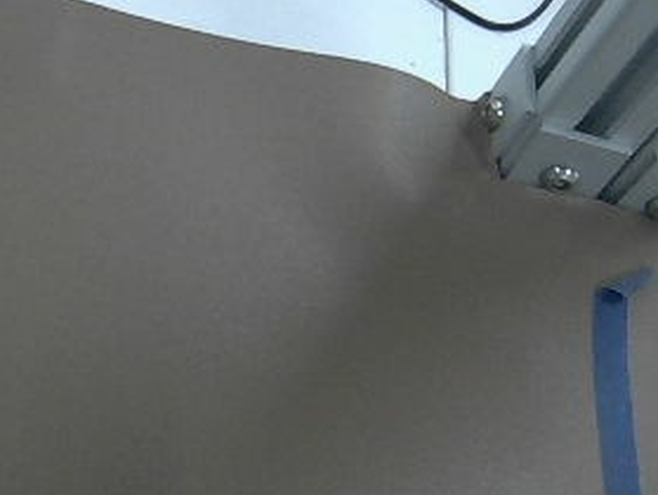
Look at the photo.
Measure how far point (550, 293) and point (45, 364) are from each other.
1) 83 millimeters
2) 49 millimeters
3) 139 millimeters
3)
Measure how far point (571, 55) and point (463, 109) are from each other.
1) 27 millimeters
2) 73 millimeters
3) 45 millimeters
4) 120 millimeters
3)
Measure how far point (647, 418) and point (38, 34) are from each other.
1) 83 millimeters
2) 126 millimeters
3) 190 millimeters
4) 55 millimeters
3)
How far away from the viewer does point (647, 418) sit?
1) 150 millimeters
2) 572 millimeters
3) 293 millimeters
3)
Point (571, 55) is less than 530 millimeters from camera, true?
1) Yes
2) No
1)
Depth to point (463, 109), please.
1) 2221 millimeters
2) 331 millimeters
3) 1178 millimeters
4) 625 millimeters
2)
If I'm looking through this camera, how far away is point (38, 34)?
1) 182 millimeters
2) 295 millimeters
2)
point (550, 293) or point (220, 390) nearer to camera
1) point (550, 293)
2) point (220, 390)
2)
